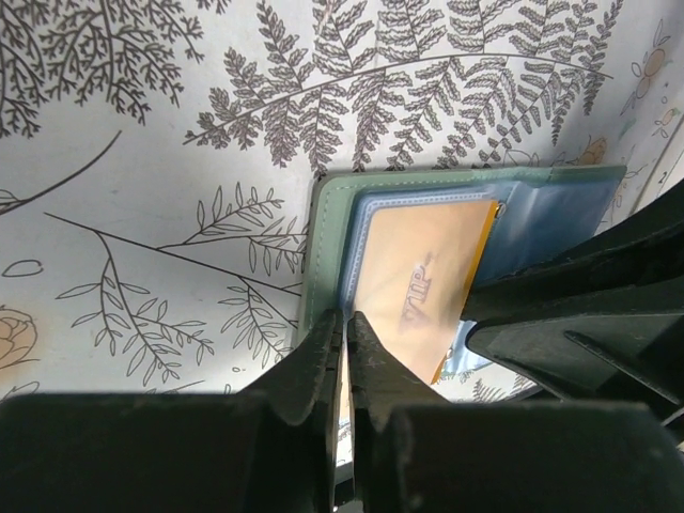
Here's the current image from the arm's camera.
camera depth of point x=586, y=93:
17.2 centimetres
point x=552, y=460 camera depth:
3.0 centimetres
nearer the camera, point x=566, y=125 or point x=448, y=80:
Point x=448, y=80
Distance (point x=586, y=93, point x=448, y=80):
7.4 centimetres
more distant of point x=120, y=368 / point x=612, y=314:
Point x=612, y=314
point x=307, y=487 z distance from camera:
6.1 centimetres
